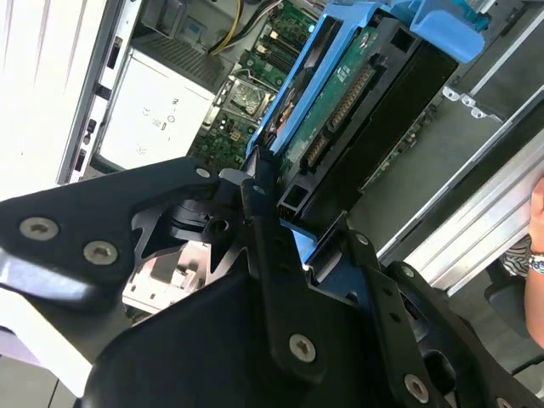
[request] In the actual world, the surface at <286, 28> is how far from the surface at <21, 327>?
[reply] roughly 40.5 centimeters
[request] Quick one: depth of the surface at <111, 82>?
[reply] roughly 28.5 centimeters
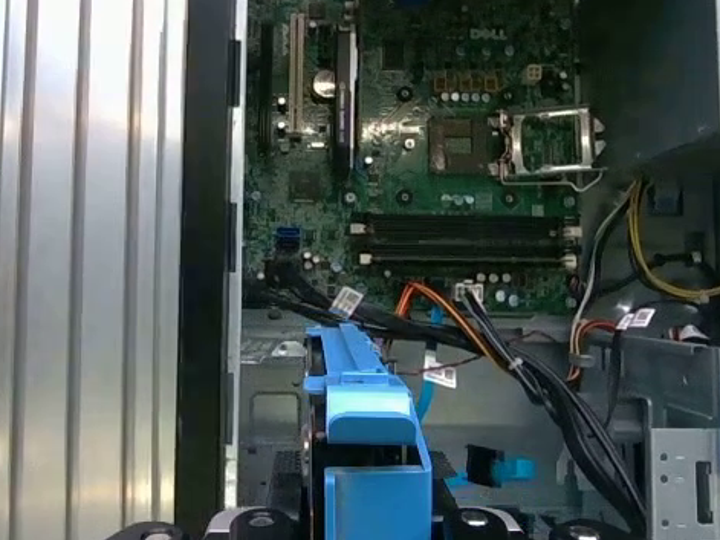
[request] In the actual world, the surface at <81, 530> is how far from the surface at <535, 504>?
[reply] roughly 31.9 centimeters
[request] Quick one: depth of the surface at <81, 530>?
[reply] roughly 42.3 centimeters
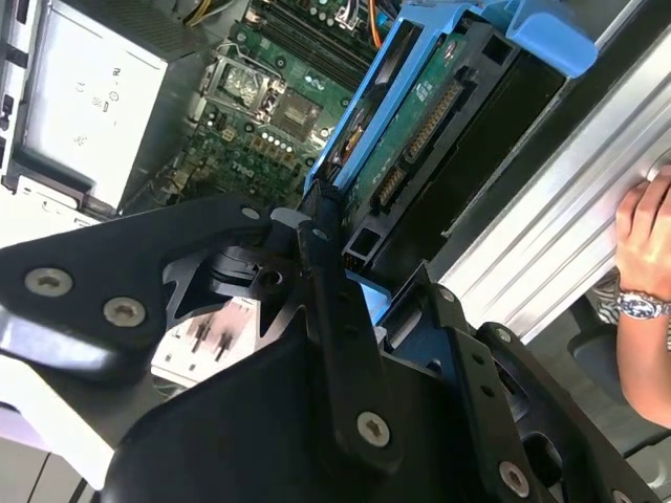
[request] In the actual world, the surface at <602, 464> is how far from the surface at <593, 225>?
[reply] roughly 51.3 centimeters
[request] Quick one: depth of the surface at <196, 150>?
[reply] roughly 45.6 centimeters
